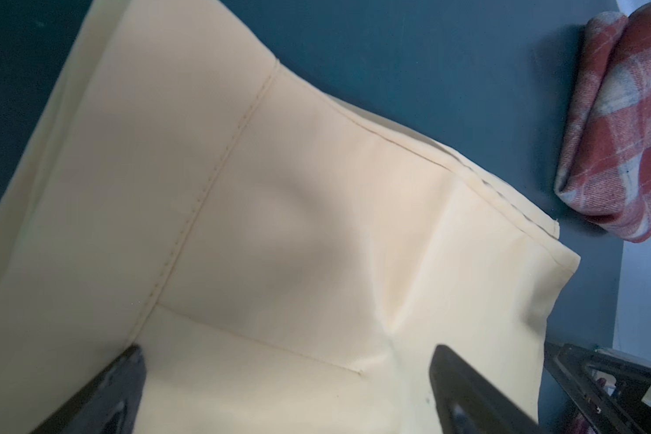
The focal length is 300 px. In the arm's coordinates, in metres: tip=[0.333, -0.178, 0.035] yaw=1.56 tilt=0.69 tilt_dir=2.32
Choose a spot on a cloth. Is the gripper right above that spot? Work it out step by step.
Cloth: pixel (630, 111)
Going straight down, the gripper lands at: (243, 330)
Offset right in the image ≈ 0.396 m
Offset up in the image ≈ 0.127 m
Image right, in the arm's axes = (cos(yaw), sin(yaw)) = (cos(1.56), sin(1.56)) = (0.011, 1.000)
Image up, in the arm's axes = (-sin(yaw), cos(yaw)) = (-1.000, 0.011)
Move = offset right * image right + offset up * image up = 0.396 * (0.011, 1.000) + 0.127 * (-1.000, 0.011) = (-0.123, 0.397) m
New position = tip + move = (0.333, -0.178) + (-0.123, 0.397) = (0.210, 0.219) m
Distance to move = sqrt((-0.123)^2 + 0.397^2) = 0.416 m
Lined up (within 0.02 m)? 0.416 >= 0.02, so no
